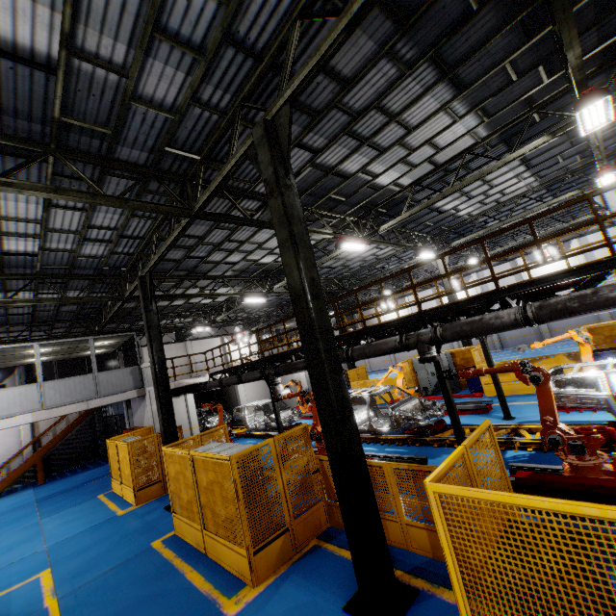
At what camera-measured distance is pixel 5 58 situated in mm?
4652

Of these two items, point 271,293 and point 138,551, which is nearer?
point 138,551

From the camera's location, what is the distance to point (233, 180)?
8.88m

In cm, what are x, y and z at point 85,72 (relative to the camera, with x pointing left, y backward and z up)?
(375, -518, 396)

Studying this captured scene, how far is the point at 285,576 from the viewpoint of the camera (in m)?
5.59

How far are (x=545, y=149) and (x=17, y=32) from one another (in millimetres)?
15174

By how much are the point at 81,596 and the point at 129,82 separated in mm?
10235

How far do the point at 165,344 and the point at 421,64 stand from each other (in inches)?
1120

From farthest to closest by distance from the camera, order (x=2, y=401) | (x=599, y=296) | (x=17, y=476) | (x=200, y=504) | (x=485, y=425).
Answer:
(x=17, y=476) > (x=2, y=401) > (x=200, y=504) > (x=599, y=296) > (x=485, y=425)

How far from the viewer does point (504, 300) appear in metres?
7.18

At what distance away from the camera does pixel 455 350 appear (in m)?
17.3

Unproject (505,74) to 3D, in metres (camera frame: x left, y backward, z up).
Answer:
(-4.80, -7.48, 5.67)

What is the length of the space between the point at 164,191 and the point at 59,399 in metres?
11.4

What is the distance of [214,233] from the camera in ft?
39.2

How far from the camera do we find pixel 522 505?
2451 millimetres

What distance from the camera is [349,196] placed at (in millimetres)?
11500

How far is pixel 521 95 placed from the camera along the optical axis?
27.4ft

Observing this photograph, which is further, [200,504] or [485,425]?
[200,504]

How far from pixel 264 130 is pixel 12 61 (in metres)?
3.86

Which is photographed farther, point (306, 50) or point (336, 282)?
point (336, 282)

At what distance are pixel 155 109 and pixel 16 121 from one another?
2.48 metres

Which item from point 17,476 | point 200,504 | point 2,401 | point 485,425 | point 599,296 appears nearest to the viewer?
point 485,425

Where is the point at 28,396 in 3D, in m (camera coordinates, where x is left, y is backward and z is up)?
(11.93, -13.14, -3.76)
